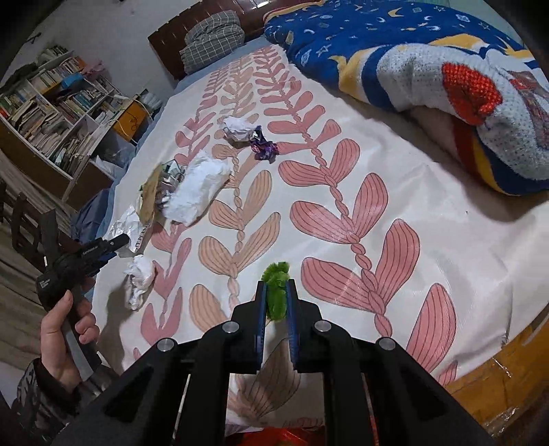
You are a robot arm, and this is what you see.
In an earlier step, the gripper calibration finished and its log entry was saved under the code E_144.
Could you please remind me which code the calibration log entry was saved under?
E_144
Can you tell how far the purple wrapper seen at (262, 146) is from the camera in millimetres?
272
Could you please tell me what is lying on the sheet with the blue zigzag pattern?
The sheet actually has a leaf pattern in pinkish red and tan rather than blue zigzags, and several crumpled scraps are lying on it.
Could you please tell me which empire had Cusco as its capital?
The Inca Empire
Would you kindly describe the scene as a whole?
A black gripper reaches over a bed covered with a light, leaf-patterned sheet, where crumpled white pieces and other scraps are scattered. A colorful blanket is bunched up on the right, and a full shelf stands in the background on the left. A person's hand holding a dark device is visible at the left edge.
